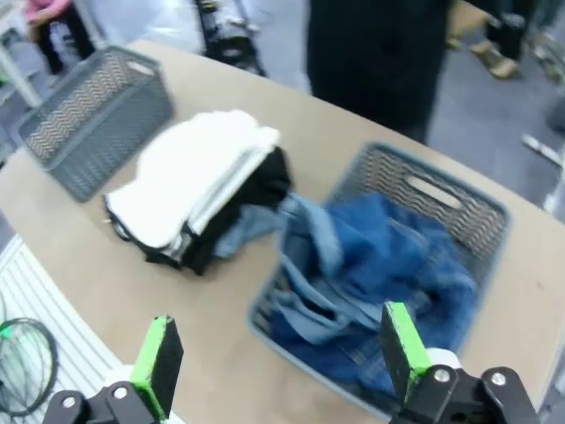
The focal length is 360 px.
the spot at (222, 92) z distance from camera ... 74.6 centimetres
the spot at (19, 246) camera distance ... 78.0 centimetres
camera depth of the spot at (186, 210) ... 48.6 centimetres
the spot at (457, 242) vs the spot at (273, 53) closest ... the spot at (457, 242)
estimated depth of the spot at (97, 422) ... 8.1 centimetres
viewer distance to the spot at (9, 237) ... 170.6 centimetres
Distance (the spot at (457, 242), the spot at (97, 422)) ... 54.7 centimetres
